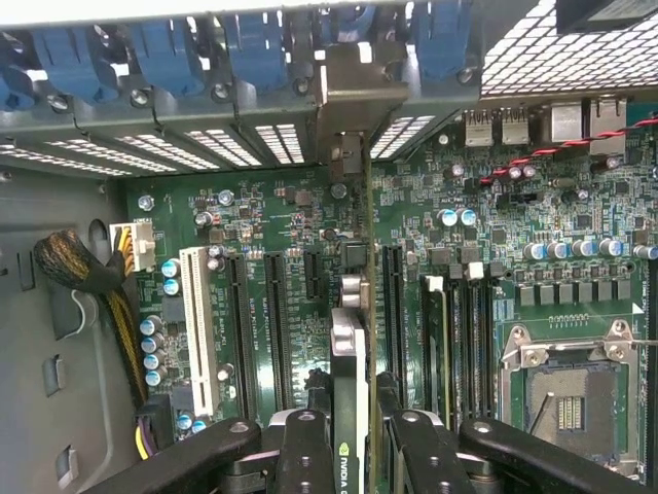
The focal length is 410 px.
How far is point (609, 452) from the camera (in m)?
0.224
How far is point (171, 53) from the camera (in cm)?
8.6
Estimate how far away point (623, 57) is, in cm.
13.7
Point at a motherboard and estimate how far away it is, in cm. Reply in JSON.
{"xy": [512, 280], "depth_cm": 21.6}
